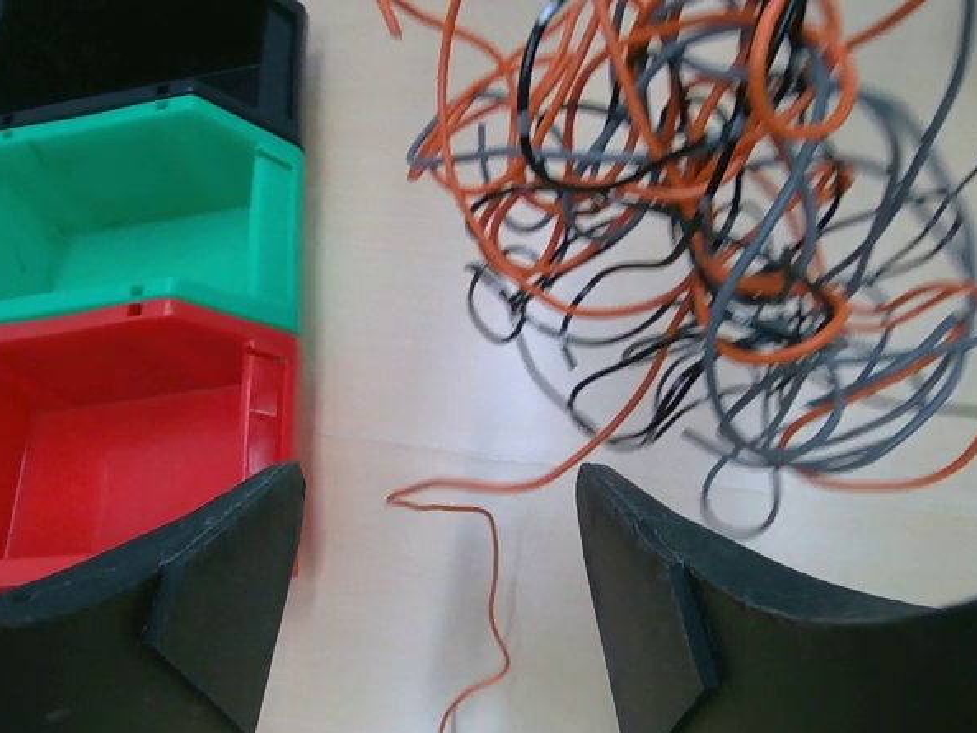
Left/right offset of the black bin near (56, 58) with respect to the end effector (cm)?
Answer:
Left 25.9 cm
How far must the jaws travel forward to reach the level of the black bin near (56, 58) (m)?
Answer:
0.359 m
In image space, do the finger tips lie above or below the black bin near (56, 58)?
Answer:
Below
